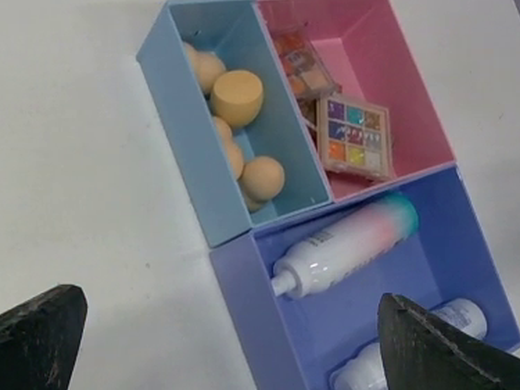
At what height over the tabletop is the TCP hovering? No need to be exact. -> Approximately 24 centimetres.
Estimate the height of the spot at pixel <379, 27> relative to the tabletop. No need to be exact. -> Approximately 5 centimetres.
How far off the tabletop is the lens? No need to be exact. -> Approximately 38 centimetres.
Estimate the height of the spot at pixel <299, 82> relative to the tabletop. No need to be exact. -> Approximately 4 centimetres.
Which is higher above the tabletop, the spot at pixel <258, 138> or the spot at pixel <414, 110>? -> The spot at pixel <414, 110>.
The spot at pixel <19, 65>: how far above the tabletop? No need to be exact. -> Approximately 0 centimetres.
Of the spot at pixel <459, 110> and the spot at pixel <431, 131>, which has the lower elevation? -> The spot at pixel <459, 110>.
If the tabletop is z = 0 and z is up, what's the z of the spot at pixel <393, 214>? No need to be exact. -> Approximately 5 centimetres.
